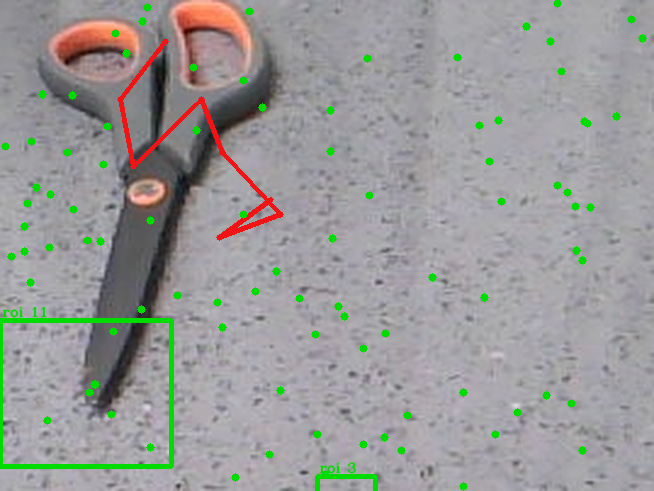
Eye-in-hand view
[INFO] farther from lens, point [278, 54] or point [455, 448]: point [278, 54]
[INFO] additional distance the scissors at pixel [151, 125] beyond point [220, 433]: 93 millimeters
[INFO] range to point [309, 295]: 317 millimeters
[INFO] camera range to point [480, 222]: 344 millimeters
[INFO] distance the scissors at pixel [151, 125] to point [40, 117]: 45 millimeters
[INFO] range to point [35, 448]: 272 millimeters
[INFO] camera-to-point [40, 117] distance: 389 millimeters
